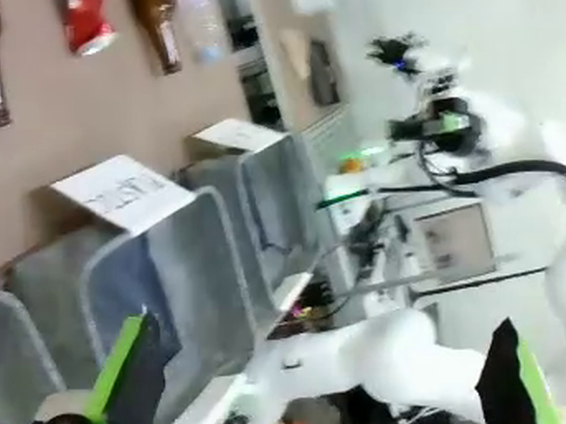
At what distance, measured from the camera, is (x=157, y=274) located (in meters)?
0.711

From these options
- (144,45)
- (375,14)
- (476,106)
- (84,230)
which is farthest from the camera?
(375,14)

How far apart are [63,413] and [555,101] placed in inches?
135.62

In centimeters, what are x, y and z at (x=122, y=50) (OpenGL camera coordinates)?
(-20.9, 21.0, -74.1)

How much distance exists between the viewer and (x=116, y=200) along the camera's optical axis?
1.805 feet

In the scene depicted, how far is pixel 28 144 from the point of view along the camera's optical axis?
547 mm

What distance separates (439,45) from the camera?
3155mm

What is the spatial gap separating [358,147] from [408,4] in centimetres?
97.6

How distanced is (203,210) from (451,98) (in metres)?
0.473

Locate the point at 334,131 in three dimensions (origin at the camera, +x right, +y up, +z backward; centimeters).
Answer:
(20.7, 32.6, -239.9)

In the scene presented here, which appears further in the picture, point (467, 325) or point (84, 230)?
point (467, 325)

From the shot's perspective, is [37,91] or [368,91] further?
[368,91]

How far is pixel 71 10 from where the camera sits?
24.19 inches

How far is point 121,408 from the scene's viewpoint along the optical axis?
0.118 metres

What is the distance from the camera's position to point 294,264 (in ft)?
3.276

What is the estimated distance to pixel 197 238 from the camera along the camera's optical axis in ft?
2.321

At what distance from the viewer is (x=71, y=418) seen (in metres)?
0.105

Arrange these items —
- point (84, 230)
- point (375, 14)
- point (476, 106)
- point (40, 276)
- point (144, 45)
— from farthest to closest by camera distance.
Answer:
1. point (375, 14)
2. point (476, 106)
3. point (144, 45)
4. point (84, 230)
5. point (40, 276)

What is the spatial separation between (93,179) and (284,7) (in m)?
1.687

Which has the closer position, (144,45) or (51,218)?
(51,218)

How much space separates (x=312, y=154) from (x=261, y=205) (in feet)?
3.499

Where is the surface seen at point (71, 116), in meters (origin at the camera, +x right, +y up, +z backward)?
(-0.231, 0.104, -0.621)

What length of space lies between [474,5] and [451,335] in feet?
6.473
